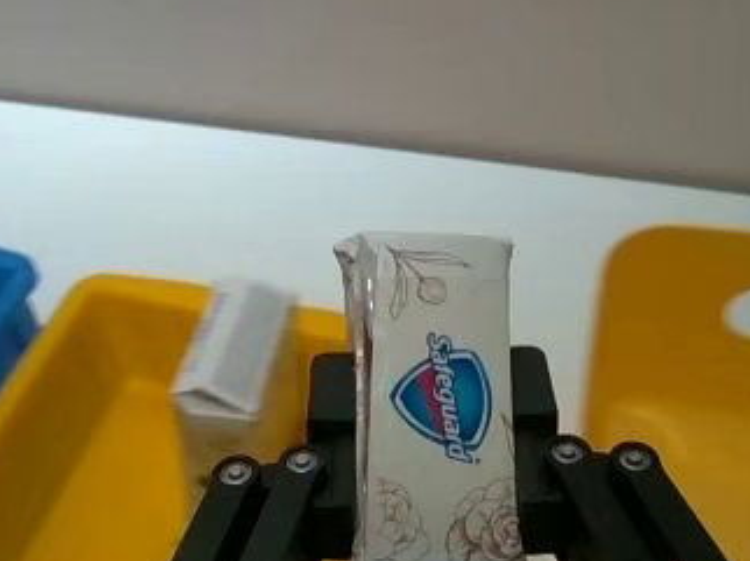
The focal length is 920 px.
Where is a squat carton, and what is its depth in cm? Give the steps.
Pixel: (429, 294)
Edge pixels: (354, 404), (510, 397)
Size in pixels = sqrt((510 - 354)^2 + (404 - 397)^2) = 156 px
Actual size ≈ 2.6 cm
Distance = focal length * actual size / size in pixels = 920 * 2.6 / 156 = 15.3 cm
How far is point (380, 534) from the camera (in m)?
0.144
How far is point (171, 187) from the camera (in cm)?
57.3
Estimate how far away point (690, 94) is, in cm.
52.7
